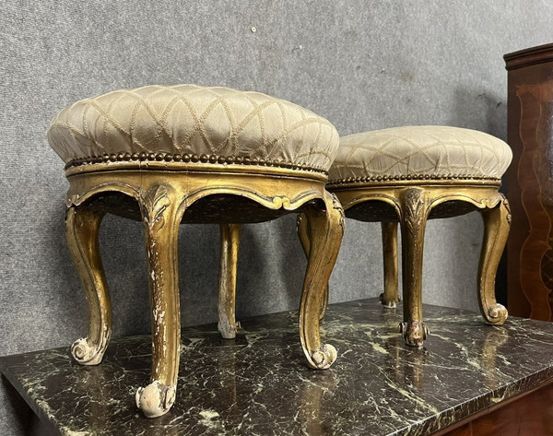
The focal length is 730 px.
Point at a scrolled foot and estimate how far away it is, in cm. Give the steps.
Location: (155, 398)
Opposite edges: (136, 406), (175, 392)
Size in pixels = √((175 − 136)² + (406 − 392)²) = 41 px
Real size ≈ 6.0 cm
Depth = focal length × real size / size in pixels = 730 × 6.0 / 41 = 106.8 cm
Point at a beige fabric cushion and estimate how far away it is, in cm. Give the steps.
Location: (194, 126)
Opposite edges: (53, 121), (335, 132)
Size in pixels = √((335 − 53)² + (132 − 121)²) = 282 px
Real size ≈ 42.1 cm
Depth = focal length × real size / size in pixels = 730 × 42.1 / 282 = 109.0 cm
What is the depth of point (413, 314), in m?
1.444
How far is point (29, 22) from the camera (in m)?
1.432
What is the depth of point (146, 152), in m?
1.077
